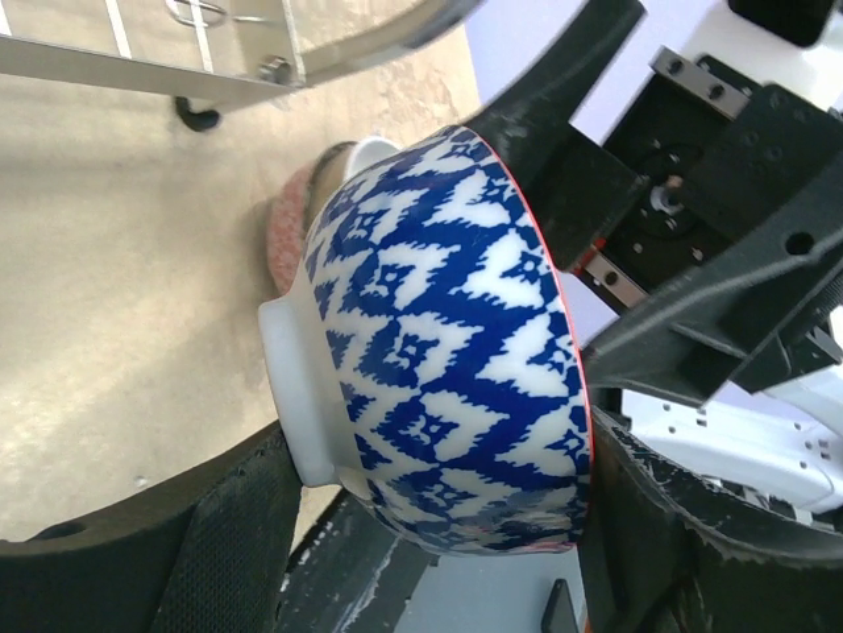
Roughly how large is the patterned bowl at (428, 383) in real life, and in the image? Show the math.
True size ~ 8.9 cm
Edges: (369, 167), (474, 553)
Apparent size = sqrt((474 - 369)**2 + (553 - 167)**2) = 400 px
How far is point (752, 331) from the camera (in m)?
0.187
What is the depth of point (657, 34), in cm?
58.9
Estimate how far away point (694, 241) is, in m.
0.218
